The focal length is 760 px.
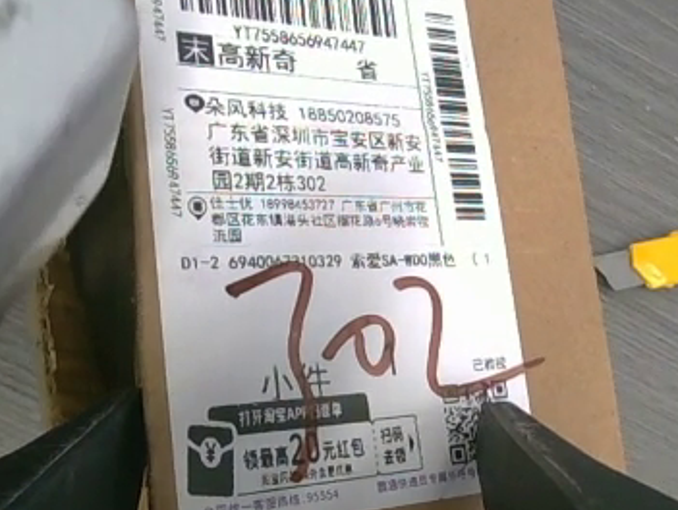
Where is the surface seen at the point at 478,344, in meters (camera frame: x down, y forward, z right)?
(0.018, 0.152, 0.028)

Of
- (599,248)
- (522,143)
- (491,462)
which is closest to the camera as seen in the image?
(491,462)

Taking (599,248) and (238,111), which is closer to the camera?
(238,111)

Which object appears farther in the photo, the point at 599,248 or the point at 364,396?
the point at 599,248

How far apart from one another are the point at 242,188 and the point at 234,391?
3.8cm

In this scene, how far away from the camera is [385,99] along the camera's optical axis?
0.520 feet

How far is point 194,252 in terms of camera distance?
0.137m

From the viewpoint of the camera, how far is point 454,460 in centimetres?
14.3

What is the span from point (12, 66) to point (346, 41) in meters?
0.113

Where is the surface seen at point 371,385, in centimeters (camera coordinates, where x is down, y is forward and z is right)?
(2.4, 14.0, 0.6)

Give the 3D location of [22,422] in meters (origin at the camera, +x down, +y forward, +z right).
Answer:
(0.065, 0.284, -0.123)

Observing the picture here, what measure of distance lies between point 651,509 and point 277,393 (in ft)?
0.218

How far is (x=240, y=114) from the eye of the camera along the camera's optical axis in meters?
0.148

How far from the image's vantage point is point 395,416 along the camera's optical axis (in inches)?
5.52

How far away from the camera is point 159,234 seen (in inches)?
5.34

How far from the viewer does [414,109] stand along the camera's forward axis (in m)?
0.160

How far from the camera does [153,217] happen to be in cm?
13.6

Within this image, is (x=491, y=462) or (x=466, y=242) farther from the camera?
(x=466, y=242)

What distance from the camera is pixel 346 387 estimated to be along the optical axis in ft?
0.453

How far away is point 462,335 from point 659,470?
23.2 centimetres

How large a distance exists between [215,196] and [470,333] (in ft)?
0.187

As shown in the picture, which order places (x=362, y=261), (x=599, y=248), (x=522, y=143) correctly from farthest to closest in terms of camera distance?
(x=599, y=248) > (x=522, y=143) > (x=362, y=261)

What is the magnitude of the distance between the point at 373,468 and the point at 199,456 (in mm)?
32
